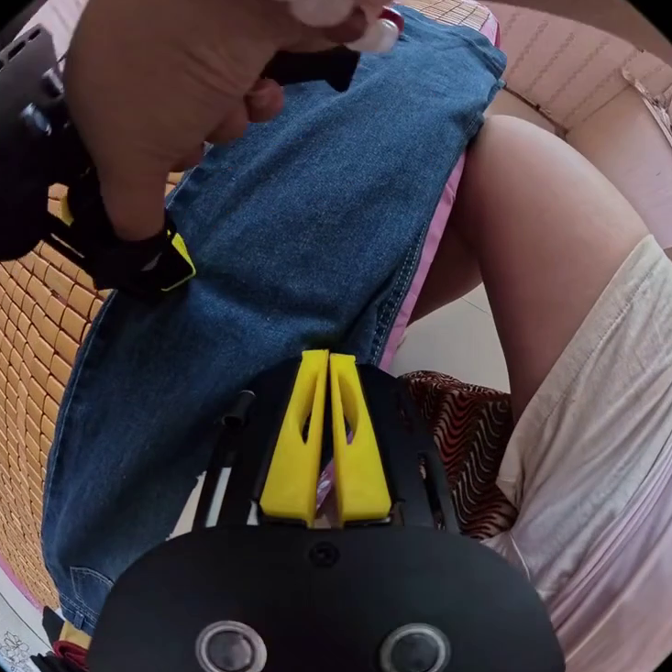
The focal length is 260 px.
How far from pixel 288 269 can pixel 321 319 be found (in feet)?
0.149

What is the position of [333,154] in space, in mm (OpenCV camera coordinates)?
(-2, -166, 203)

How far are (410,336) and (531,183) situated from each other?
76.5 centimetres

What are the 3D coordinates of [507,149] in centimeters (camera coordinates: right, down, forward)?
(20.7, -23.0, 22.4)

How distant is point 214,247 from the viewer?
18.8cm

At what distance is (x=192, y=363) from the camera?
178 millimetres

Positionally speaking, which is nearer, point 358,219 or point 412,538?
point 412,538

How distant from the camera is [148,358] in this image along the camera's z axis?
175 millimetres

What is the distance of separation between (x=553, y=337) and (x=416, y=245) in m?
0.164

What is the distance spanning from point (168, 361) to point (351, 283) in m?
0.156

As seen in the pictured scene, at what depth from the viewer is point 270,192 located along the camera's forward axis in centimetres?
19.6

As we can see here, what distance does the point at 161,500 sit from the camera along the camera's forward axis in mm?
165

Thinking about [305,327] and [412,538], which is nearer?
[412,538]

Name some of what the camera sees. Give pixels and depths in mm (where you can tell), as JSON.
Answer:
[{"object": "jeans", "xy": [285, 224], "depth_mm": 194}, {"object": "light garment", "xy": [633, 453]}]

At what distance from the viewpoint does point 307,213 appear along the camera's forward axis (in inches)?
7.69

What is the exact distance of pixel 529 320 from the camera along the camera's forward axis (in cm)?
22.5

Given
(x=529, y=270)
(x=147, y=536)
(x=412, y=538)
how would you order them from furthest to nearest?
1. (x=529, y=270)
2. (x=147, y=536)
3. (x=412, y=538)

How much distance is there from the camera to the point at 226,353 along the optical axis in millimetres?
180
